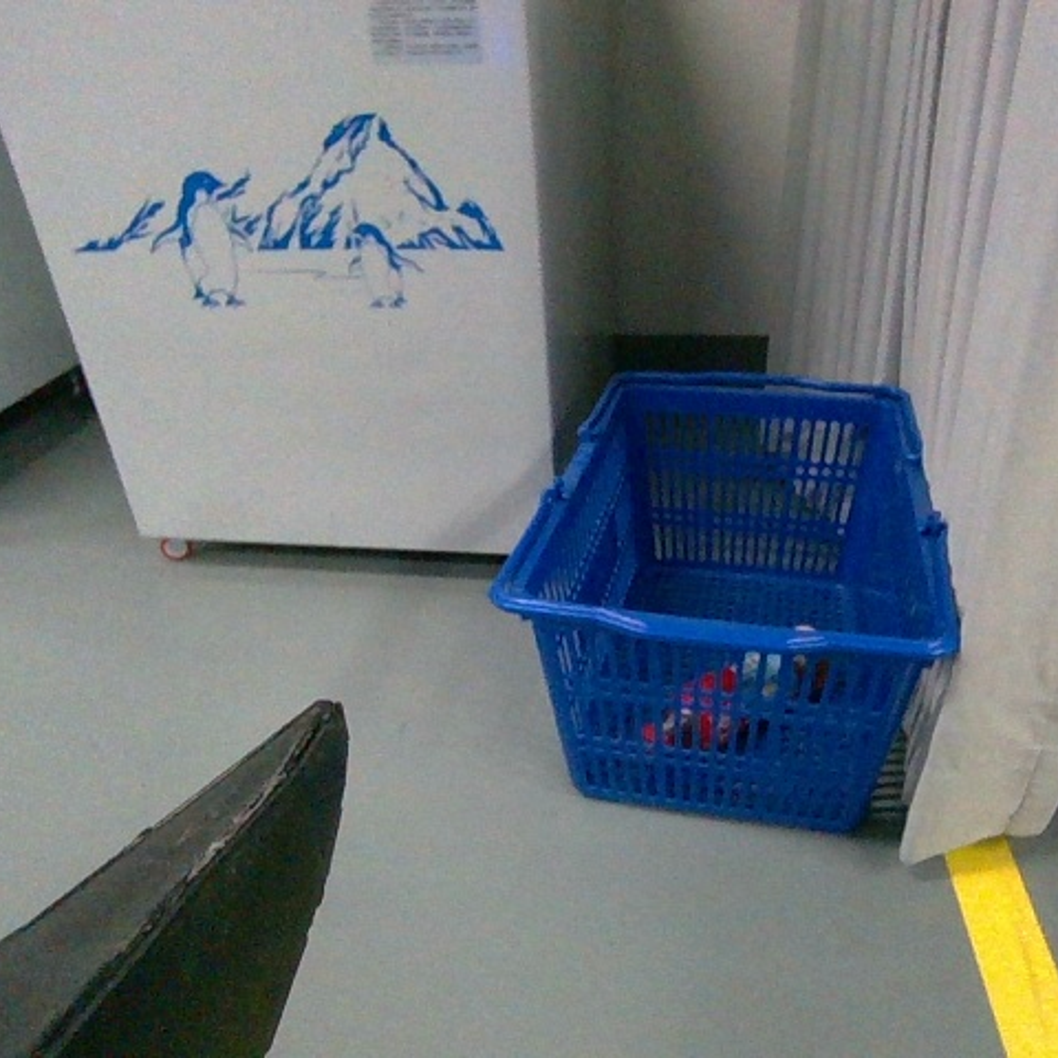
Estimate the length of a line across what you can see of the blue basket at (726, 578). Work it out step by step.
True size ≈ 31.3 cm
Edges: (500, 572), (956, 619)
Size in pixels = √((956 - 500)² + (619 - 572)²) = 458 px
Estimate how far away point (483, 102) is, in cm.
70.5
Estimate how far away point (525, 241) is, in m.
0.769
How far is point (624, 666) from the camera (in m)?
0.662
